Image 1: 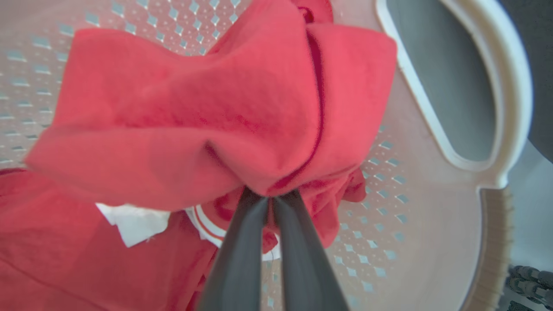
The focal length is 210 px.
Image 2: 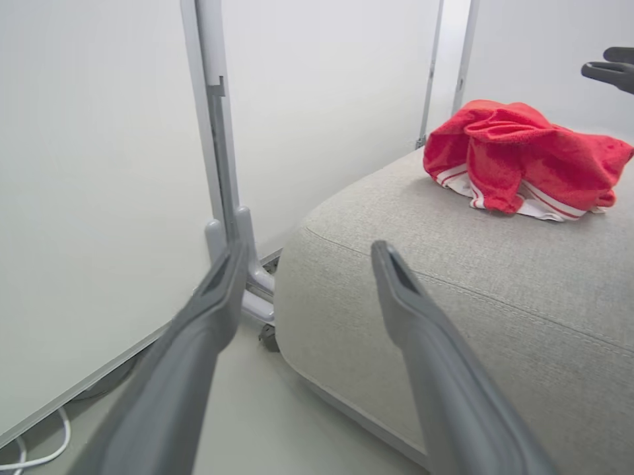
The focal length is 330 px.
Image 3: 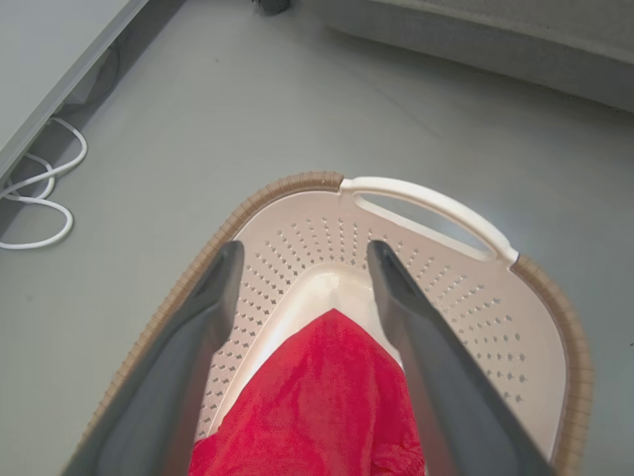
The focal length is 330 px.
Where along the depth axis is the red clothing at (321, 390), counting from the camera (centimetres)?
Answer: 27 centimetres
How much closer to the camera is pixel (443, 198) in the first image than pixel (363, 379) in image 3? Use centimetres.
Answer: 16 centimetres
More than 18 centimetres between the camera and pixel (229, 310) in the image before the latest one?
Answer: No
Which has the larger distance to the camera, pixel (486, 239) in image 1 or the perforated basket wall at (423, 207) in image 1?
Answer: The perforated basket wall at (423, 207) in image 1
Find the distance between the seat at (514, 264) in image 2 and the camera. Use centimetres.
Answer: 31 centimetres
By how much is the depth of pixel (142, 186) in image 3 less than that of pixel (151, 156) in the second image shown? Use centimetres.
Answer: 7 centimetres
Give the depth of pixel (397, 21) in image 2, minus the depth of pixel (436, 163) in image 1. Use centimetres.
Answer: 93 centimetres
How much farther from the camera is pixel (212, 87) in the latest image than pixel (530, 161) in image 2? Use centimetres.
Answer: 13 centimetres
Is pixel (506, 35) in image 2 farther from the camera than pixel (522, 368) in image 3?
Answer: Yes
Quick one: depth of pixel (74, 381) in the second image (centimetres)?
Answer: 51 centimetres
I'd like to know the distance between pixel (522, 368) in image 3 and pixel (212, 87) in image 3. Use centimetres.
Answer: 51 centimetres
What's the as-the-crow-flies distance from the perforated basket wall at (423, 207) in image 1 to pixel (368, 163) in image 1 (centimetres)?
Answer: 4 centimetres
